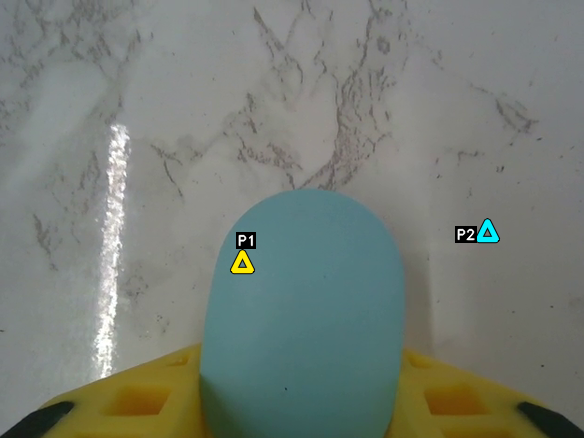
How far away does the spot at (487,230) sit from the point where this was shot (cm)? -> Approx. 10.3 cm
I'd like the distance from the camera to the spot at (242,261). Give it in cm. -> Approx. 7.6 cm
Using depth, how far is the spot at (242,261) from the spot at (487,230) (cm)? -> Approx. 7.0 cm
